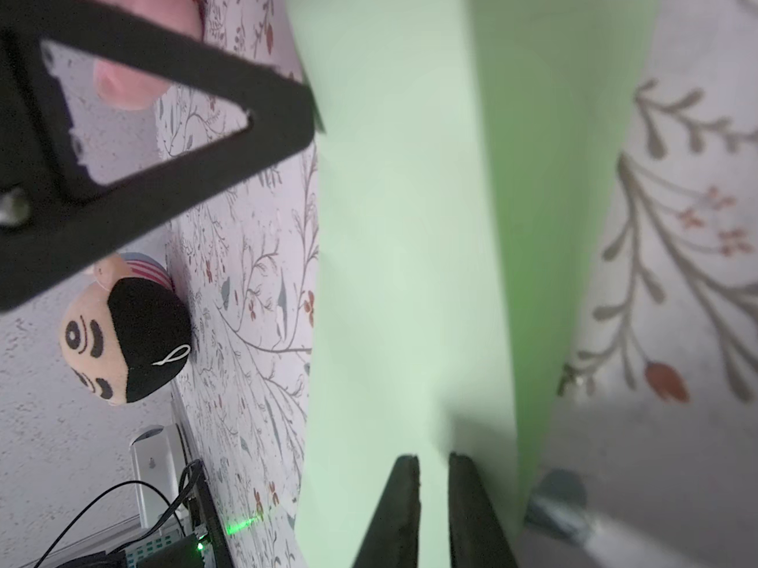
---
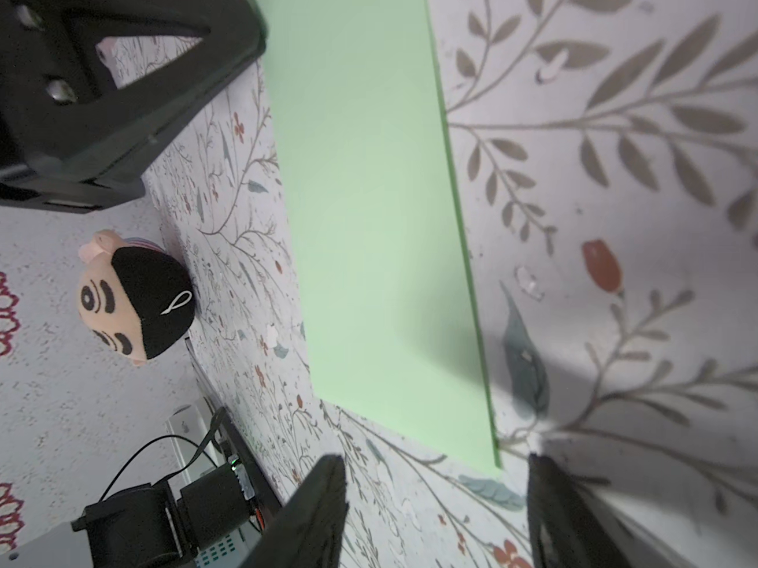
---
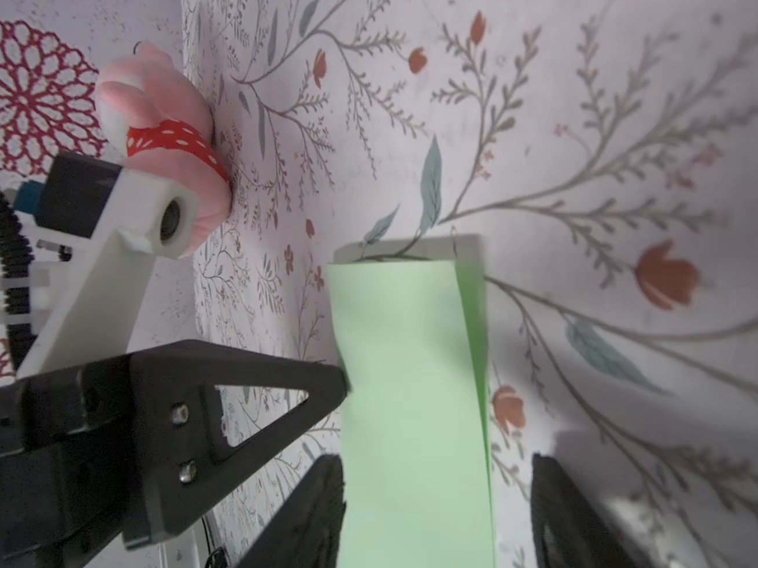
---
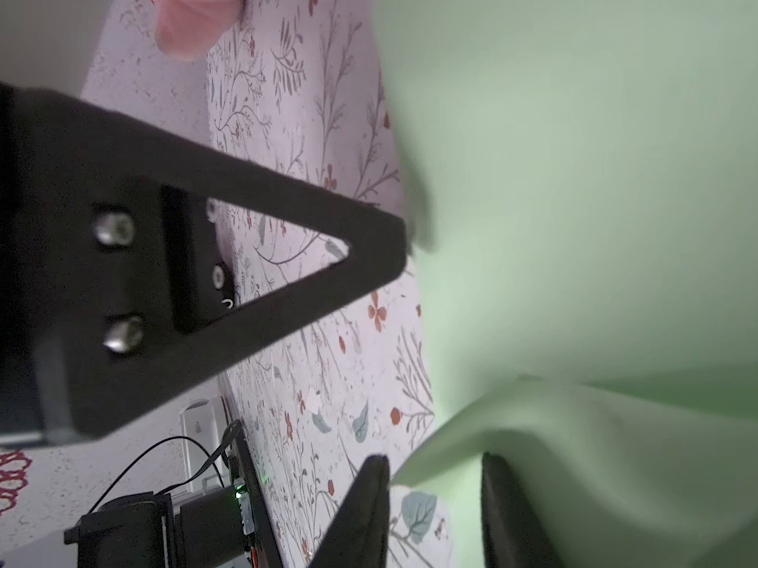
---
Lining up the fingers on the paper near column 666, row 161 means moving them 3.4 centimeters right and 7.4 centimeters up.
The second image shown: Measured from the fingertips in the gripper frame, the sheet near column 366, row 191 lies 2.1 centimeters left, 4.9 centimeters up and 5.9 centimeters forward.
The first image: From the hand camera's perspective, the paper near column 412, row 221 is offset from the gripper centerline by 5.2 centimeters up.
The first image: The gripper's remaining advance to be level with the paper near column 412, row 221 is 2.8 centimeters.
